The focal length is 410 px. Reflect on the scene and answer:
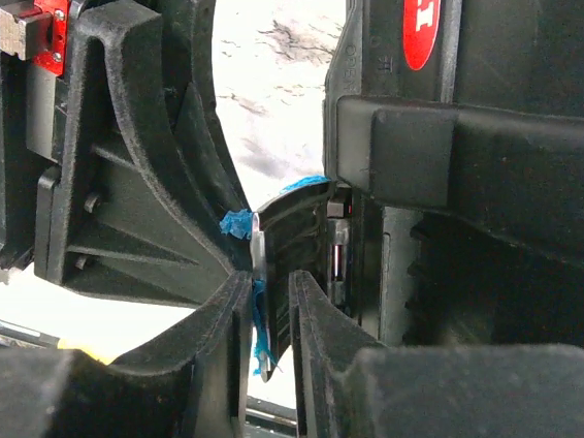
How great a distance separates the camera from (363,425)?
39 millimetres

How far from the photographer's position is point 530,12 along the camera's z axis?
7.3 cm

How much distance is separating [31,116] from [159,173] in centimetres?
3.6

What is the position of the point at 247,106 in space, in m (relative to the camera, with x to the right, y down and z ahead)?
(-0.028, -0.069, 0.251)

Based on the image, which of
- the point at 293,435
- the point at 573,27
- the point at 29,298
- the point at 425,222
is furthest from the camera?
the point at 293,435

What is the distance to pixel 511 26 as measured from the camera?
0.255 ft

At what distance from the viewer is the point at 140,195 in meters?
0.130

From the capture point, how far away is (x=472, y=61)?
92 mm

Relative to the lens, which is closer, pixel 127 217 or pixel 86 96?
pixel 86 96

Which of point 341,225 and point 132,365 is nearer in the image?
point 132,365

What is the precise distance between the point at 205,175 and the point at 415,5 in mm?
89

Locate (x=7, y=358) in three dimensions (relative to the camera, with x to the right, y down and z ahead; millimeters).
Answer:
(-24, 12, 34)

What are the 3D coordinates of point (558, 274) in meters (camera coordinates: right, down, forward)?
(0.048, 0.010, 0.072)

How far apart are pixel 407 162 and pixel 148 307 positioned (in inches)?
9.59

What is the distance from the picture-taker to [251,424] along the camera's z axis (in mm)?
324

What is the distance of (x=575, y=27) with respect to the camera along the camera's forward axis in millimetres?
64

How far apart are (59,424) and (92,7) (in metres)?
0.093

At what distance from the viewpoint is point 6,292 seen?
28.6cm

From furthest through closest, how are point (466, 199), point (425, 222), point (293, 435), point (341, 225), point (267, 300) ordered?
point (293, 435) > point (341, 225) > point (267, 300) > point (425, 222) > point (466, 199)

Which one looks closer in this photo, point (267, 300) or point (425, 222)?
point (425, 222)

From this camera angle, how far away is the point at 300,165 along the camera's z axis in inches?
10.32

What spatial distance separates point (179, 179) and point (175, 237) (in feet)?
0.078

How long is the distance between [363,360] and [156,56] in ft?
0.324
